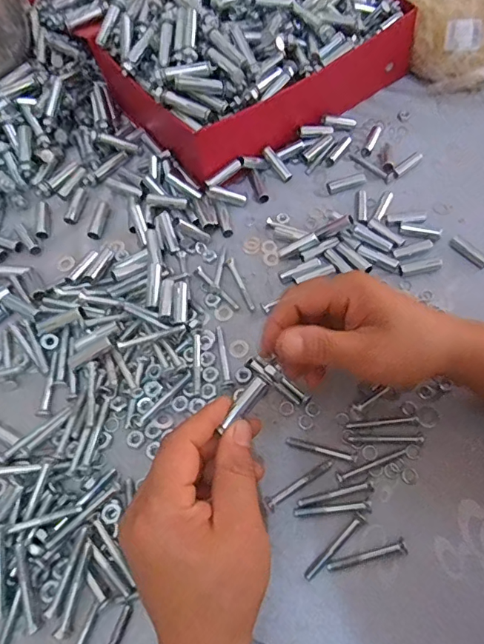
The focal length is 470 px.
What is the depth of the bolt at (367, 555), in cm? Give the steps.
Edges: (327, 565), (406, 546)
Physical size ≈ 5.6 cm
Apparent size = √((406 − 327)² + (565 − 546)²) = 81 px
Depth = focal length × physical size / apparent size = 470 × 5.6 / 81 = 32.5 cm
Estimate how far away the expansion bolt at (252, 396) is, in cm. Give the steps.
Edges: (260, 359), (221, 435)
Physical size ≈ 5.5 cm
Apparent size = √((260 − 221)² + (435 − 359)²) = 85 px
Depth = focal length × physical size / apparent size = 470 × 5.5 / 85 = 30.4 cm
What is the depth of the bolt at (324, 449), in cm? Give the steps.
Edges: (286, 440), (355, 460)
Physical size ≈ 5.4 cm
Apparent size = √((355 − 286)² + (460 − 440)²) = 72 px
Depth = focal length × physical size / apparent size = 470 × 5.4 / 72 = 35.2 cm
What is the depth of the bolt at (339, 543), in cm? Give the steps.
Edges: (364, 515), (305, 579)
Physical size ≈ 6.0 cm
Apparent size = √((364 − 305)² + (579 − 515)²) = 87 px
Depth = focal length × physical size / apparent size = 470 × 6.0 / 87 = 32.4 cm
